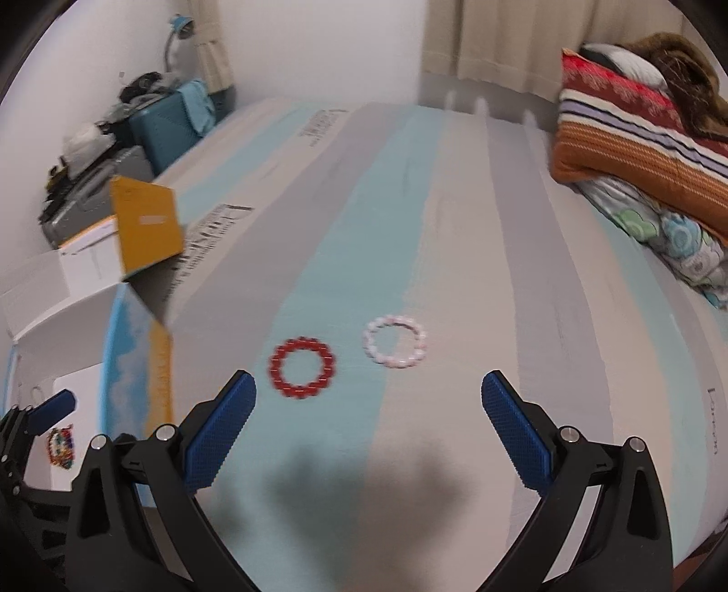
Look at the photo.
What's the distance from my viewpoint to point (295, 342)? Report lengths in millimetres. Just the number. 314
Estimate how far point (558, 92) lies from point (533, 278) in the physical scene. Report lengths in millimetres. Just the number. 788
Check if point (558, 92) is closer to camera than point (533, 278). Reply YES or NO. NO.
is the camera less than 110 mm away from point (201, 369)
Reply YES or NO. NO.
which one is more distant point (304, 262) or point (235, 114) point (235, 114)
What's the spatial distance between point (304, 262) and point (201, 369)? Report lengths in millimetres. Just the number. 210
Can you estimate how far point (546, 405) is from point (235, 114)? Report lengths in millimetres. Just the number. 1331
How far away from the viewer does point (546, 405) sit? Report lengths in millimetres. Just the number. 258
